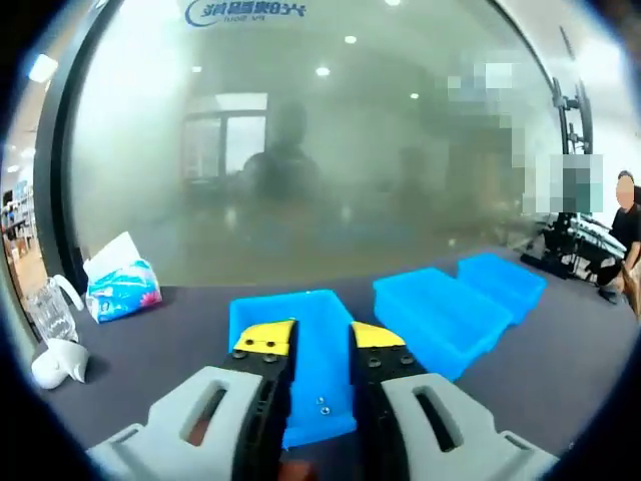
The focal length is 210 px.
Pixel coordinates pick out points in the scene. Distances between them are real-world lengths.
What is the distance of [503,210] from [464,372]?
66.1 centimetres

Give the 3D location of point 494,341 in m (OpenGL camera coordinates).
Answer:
(0.207, -0.135, -0.175)

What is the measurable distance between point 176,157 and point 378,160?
1.139 feet

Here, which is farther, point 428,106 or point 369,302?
point 428,106

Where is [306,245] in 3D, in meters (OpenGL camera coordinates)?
(-0.035, -0.022, -0.369)

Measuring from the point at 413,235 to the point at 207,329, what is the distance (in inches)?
16.65

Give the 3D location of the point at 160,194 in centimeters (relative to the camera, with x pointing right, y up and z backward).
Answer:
(-26.9, 6.0, -26.3)

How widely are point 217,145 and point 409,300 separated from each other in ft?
1.18

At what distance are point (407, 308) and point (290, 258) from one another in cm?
21.8

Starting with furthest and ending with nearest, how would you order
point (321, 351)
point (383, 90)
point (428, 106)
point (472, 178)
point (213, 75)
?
point (472, 178) → point (428, 106) → point (383, 90) → point (213, 75) → point (321, 351)

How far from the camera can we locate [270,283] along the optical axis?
1.190ft

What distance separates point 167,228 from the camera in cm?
28.1

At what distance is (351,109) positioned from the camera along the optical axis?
0.33 m

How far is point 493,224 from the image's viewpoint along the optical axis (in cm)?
55.4

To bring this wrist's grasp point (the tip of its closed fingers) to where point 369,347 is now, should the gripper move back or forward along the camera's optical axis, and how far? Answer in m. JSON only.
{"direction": "back", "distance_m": 0.046}

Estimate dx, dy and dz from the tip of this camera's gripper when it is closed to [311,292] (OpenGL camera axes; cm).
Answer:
(-1.5, -1.8, -11.2)

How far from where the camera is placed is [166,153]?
24.9cm

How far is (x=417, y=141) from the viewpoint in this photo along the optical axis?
0.38 m

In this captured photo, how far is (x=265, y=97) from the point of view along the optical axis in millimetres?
277

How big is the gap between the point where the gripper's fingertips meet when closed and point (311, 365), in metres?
0.10

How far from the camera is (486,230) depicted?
54.4 centimetres

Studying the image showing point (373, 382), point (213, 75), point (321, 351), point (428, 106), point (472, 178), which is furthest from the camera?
point (472, 178)

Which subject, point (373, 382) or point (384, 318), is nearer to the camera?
point (373, 382)

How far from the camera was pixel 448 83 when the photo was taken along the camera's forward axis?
1.211ft

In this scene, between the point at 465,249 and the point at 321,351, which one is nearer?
the point at 321,351

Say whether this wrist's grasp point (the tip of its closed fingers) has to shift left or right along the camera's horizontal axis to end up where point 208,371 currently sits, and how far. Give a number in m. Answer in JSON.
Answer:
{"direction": "left", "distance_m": 0.037}

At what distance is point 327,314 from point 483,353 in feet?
0.67
